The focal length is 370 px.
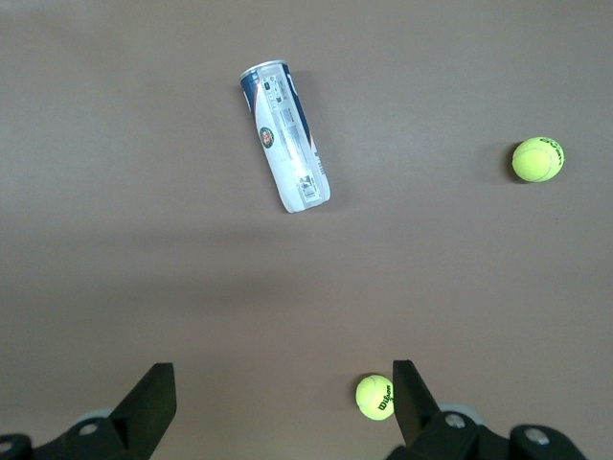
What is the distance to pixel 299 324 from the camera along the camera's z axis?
63.4 cm

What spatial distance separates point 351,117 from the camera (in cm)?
58.2

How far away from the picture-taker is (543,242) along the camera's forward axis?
0.60 meters

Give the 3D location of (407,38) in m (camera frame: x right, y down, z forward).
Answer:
(0.151, -0.294, 0.561)

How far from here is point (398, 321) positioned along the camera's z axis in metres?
0.63

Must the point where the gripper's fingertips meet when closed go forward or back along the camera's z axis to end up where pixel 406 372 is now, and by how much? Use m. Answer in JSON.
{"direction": "back", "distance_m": 0.030}

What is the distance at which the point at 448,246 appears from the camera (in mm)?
609

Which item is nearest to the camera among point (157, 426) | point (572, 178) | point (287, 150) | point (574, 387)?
point (157, 426)

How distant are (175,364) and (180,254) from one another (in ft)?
0.65

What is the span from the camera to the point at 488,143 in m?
0.58

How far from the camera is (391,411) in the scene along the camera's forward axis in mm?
598

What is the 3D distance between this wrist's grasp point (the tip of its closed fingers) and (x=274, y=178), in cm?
41.7

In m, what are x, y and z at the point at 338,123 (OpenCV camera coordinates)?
(0.047, -0.171, 0.584)

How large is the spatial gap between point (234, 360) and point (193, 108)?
428 millimetres

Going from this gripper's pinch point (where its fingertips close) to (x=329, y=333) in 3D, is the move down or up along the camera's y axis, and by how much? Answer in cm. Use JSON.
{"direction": "down", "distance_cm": 11.4}

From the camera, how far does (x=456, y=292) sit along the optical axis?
24.38 inches

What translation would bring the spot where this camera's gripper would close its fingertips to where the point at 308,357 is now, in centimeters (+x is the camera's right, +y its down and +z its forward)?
(1.1, 15.9, 47.8)

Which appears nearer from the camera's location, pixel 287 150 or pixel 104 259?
pixel 287 150

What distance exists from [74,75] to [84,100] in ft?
0.13

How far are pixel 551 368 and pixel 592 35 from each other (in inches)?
21.13

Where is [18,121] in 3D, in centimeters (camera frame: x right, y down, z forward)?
(-46.9, -17.8, 59.3)

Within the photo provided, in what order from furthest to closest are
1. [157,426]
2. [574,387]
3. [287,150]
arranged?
[574,387] > [287,150] > [157,426]

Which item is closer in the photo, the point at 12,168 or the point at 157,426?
the point at 157,426

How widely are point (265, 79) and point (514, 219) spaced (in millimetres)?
447

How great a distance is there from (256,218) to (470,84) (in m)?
0.40

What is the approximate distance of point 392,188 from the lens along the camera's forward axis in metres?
0.60
